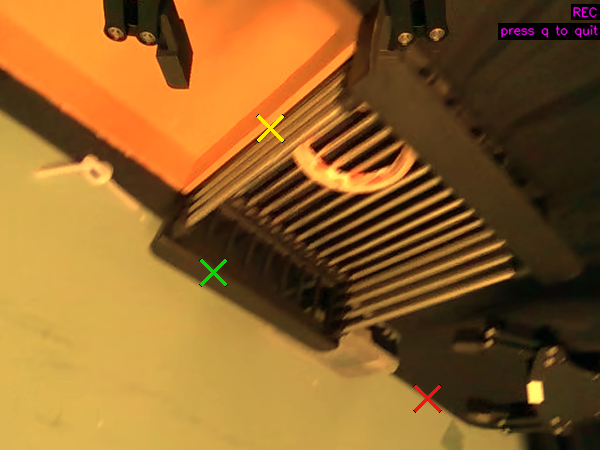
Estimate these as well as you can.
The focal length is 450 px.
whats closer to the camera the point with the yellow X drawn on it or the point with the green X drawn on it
The point with the yellow X drawn on it
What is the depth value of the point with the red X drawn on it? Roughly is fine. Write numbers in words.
Seventy-five centimetres
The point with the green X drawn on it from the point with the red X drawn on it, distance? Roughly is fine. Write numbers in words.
Fifty-two centimetres
